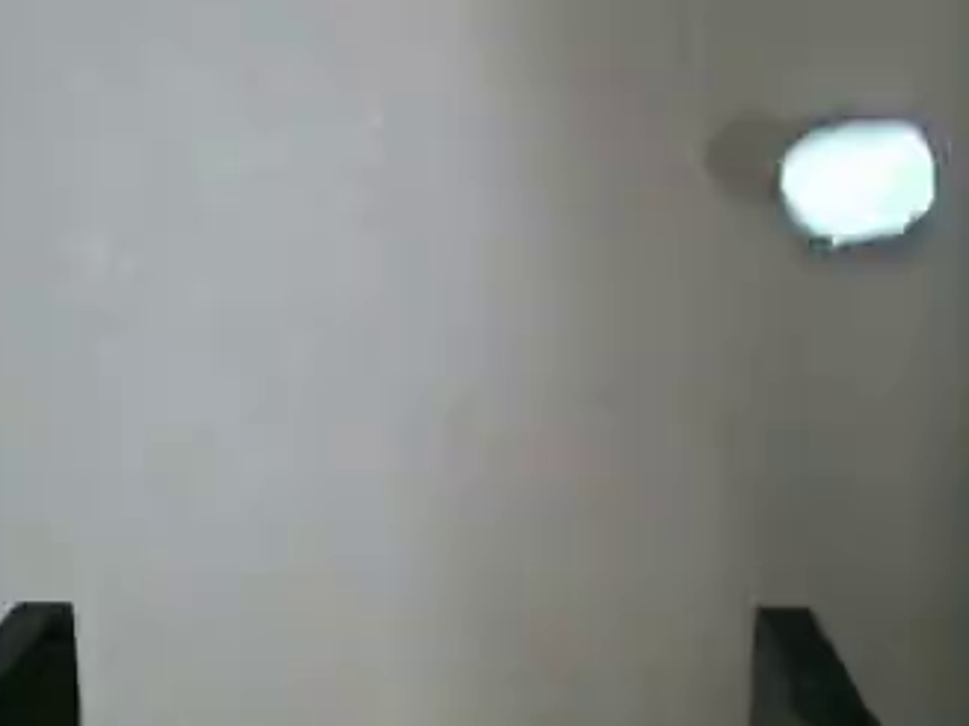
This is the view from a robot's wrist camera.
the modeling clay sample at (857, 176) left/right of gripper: Right
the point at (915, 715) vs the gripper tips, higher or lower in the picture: Lower
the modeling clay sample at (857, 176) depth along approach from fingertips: 233 millimetres
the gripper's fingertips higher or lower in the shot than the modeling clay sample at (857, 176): Lower
